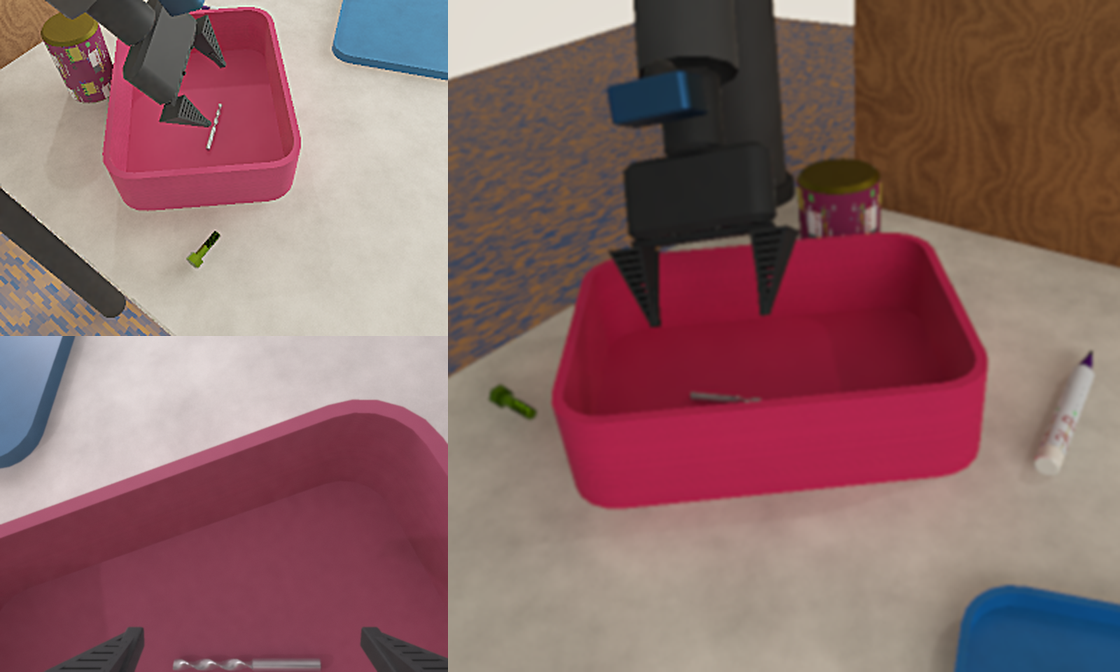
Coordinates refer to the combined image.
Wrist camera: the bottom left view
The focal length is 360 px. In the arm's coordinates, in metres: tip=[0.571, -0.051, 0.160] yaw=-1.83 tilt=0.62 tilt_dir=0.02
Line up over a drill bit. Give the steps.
Drill bit: pixel (253, 664)
Going straight down, the gripper lands at: (269, 646)
Offset right in the picture ≈ -0.009 m
Offset up in the picture ≈ -0.010 m
Picture right, in the arm's axes = (cos(yaw), sin(yaw)) = (cos(-1.83), sin(-1.83)) = (-0.256, -0.967)
Picture up, in the arm's axes = (-sin(yaw), cos(yaw)) = (0.967, -0.256)
Move = offset right × picture right + offset up × picture up = -0.009 × (-0.256, -0.967) + (-0.010) × (0.967, -0.256) = (-0.007, 0.011) m
Goal = tip + move = (0.571, -0.051) + (-0.007, 0.011) = (0.564, -0.040) m
Distance to move = √((-0.007)² + 0.011²) = 0.013 m
Already lined up (within 0.02 m)? 0.013 < 0.02, so yes
